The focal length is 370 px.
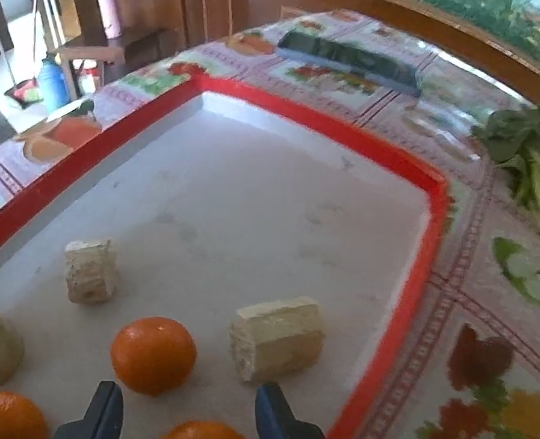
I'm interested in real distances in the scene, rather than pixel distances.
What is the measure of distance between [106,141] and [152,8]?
1370 mm

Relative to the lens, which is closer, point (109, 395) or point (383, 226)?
point (109, 395)

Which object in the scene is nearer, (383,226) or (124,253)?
(124,253)

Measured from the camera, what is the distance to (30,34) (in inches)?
109.87

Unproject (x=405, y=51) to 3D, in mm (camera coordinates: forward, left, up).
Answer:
(471, -203, 245)

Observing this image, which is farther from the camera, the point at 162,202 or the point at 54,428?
the point at 162,202

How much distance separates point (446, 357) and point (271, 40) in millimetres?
389

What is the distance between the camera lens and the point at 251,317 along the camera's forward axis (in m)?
0.142

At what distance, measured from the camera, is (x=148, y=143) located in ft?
0.836

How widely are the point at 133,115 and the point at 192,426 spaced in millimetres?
204

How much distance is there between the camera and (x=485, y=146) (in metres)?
0.328

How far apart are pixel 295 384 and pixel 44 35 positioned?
2198 mm

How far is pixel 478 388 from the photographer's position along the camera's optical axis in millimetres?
160

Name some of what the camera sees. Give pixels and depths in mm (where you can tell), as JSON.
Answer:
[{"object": "patterned tablecloth", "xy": [505, 376]}, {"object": "long block", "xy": [278, 338], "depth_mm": 138}, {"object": "upright block", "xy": [91, 271], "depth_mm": 148}]

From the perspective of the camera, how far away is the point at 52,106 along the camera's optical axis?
1.506 meters

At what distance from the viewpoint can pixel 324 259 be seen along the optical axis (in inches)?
7.87

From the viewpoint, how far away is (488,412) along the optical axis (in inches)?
5.96

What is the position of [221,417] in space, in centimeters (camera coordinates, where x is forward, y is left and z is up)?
(13.6, 1.7, -8.0)
